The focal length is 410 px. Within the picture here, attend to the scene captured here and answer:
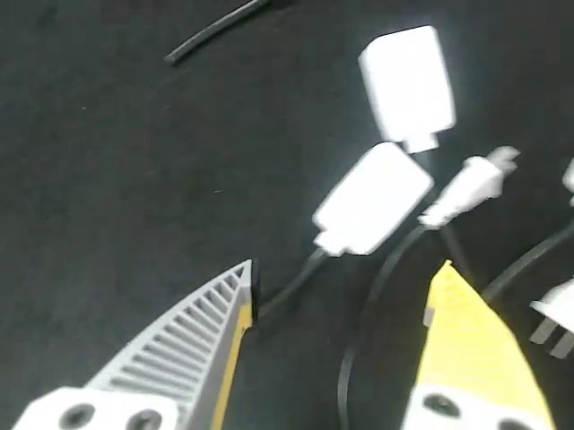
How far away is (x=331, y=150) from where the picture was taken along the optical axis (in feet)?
0.688

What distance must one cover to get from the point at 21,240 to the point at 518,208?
24.9cm

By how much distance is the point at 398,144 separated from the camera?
8.10 inches

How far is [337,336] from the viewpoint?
0.661 feet

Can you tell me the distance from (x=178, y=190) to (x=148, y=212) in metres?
0.018

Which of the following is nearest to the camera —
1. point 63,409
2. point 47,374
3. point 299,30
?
point 63,409

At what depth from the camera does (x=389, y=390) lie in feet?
0.659

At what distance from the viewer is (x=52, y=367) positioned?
0.192 metres

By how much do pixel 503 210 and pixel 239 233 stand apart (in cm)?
13.7

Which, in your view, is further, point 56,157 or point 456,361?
point 56,157

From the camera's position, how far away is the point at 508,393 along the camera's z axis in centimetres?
7.9

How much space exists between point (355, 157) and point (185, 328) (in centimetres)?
13.9

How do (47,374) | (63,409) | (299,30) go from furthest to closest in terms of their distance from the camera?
(299,30)
(47,374)
(63,409)

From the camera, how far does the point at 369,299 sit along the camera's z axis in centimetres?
20.4

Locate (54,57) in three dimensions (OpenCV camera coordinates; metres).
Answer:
(-0.112, -0.076, 0.205)

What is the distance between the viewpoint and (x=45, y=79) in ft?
0.667

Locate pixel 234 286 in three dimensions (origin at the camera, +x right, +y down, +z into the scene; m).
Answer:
(-0.013, 0.022, 0.119)

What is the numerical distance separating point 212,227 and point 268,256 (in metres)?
0.032

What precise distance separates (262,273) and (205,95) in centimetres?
9.5

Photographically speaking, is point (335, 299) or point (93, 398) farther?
point (335, 299)

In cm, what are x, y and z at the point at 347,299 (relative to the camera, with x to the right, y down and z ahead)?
(3.5, 4.5, 20.3)

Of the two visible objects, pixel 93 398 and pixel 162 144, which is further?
pixel 162 144

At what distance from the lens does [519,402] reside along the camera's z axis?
0.077 meters
